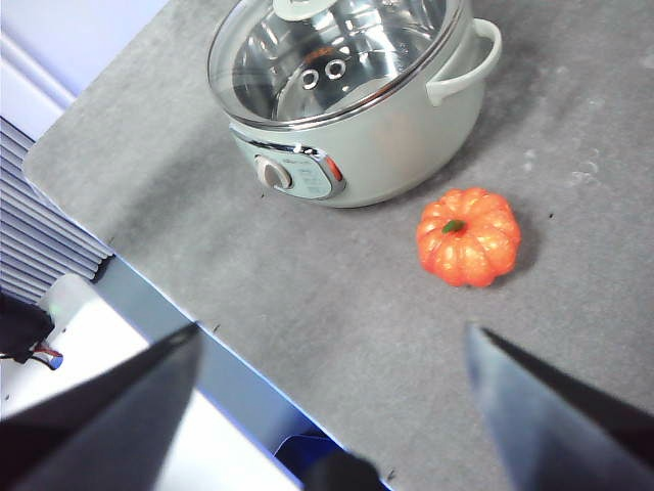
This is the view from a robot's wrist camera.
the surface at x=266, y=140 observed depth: 15 in
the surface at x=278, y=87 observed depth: 20 in
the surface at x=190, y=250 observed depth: 21 in
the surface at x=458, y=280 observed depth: 14 in
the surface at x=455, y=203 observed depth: 15 in
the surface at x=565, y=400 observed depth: 3 in
